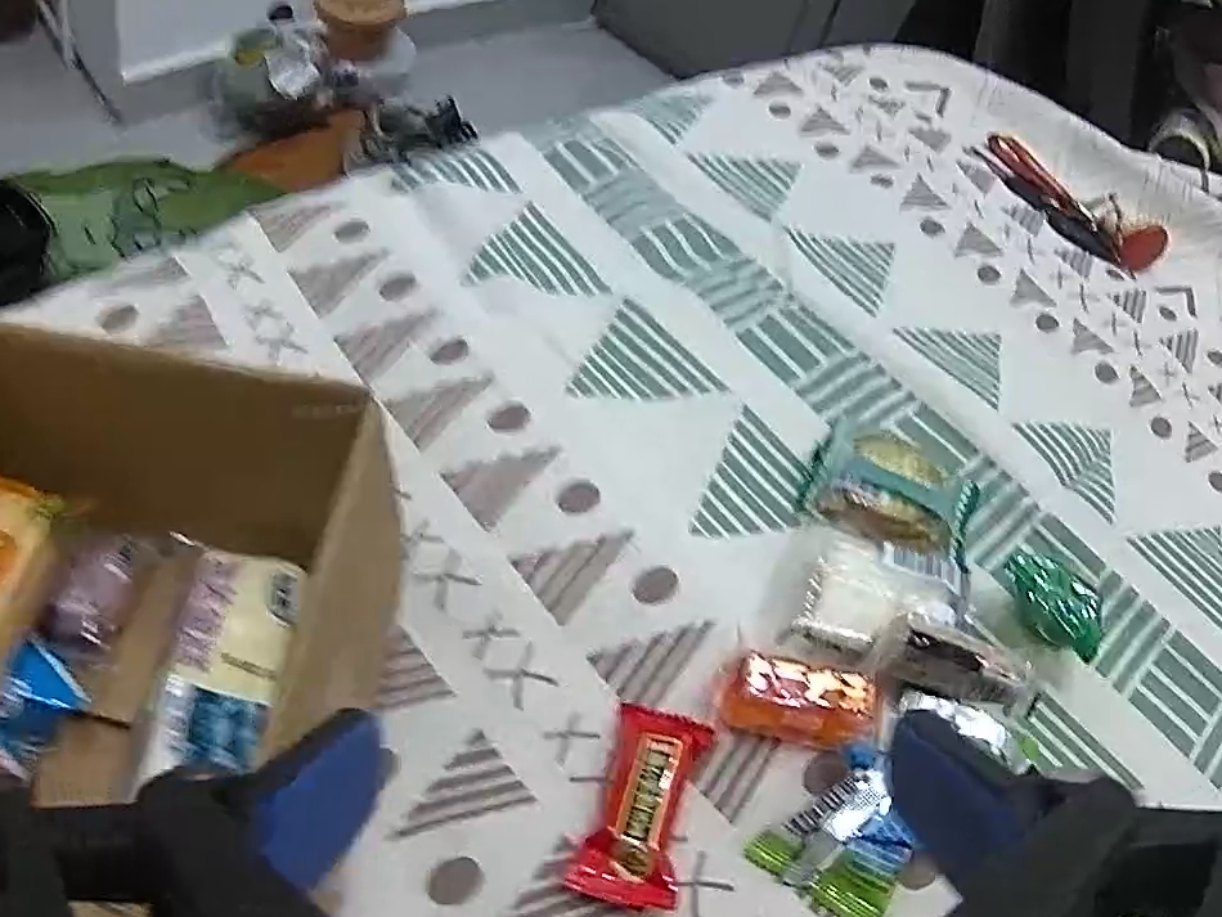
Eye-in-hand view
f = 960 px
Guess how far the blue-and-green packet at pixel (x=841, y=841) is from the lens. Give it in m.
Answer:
It's about 0.279 m away.
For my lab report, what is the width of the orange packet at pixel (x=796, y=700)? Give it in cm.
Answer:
It's about 2.8 cm across.
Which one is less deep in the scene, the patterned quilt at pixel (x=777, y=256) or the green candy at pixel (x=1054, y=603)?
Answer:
I'd say the green candy.
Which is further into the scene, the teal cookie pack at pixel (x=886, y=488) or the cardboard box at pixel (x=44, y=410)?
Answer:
It would be the teal cookie pack.
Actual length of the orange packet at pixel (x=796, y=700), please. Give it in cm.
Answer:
Somewhere around 5.3 cm.
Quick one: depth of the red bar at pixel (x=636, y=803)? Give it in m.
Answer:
Around 0.284 m.
